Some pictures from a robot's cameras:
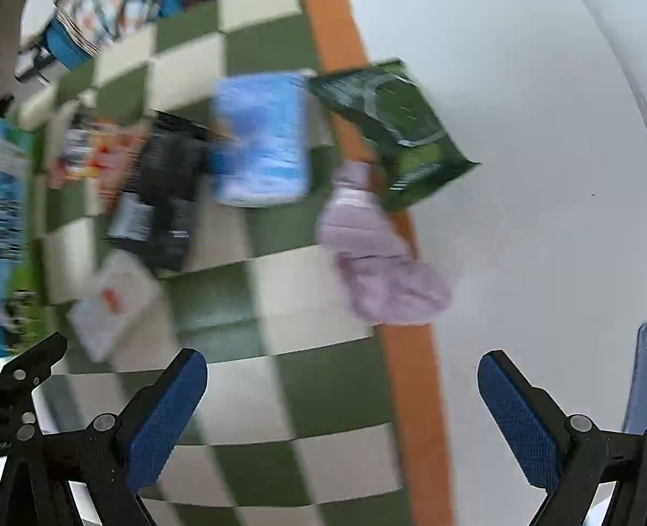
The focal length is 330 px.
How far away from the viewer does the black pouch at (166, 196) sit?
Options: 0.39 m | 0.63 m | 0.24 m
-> 0.24 m
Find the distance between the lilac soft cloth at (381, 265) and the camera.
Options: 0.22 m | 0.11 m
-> 0.22 m
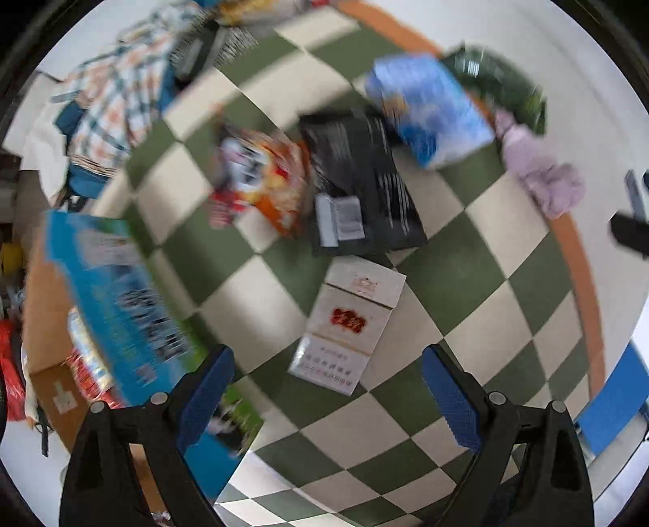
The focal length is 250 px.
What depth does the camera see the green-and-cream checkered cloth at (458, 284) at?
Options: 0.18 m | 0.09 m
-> 0.18 m
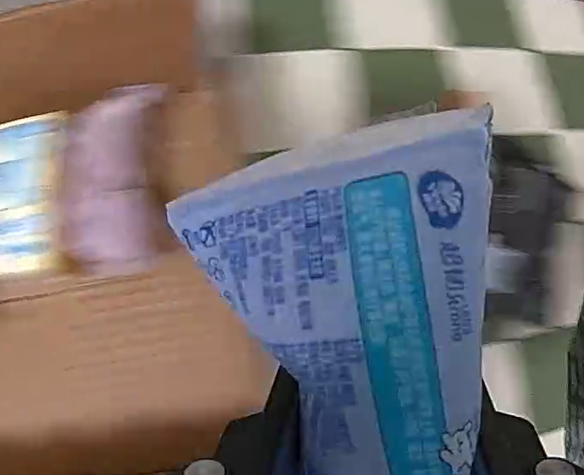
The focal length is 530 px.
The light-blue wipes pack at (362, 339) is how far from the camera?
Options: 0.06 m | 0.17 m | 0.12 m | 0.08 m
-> 0.08 m
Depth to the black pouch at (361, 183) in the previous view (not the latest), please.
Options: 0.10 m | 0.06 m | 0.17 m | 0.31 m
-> 0.17 m
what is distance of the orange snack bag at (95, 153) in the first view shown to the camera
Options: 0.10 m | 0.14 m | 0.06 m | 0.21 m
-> 0.21 m
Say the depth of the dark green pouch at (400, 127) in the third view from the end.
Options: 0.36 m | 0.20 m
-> 0.20 m
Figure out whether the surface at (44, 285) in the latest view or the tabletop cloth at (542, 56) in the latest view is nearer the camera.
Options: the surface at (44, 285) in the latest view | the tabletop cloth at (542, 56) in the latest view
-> the surface at (44, 285) in the latest view
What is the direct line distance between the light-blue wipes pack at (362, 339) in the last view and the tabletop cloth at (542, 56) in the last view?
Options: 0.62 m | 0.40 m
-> 0.40 m
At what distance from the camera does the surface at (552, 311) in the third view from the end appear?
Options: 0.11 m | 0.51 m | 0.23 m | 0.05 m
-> 0.23 m
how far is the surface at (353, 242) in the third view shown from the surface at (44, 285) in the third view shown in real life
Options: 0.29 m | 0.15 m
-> 0.29 m
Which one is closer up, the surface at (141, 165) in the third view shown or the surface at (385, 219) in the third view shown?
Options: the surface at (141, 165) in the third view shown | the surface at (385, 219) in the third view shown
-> the surface at (385, 219) in the third view shown
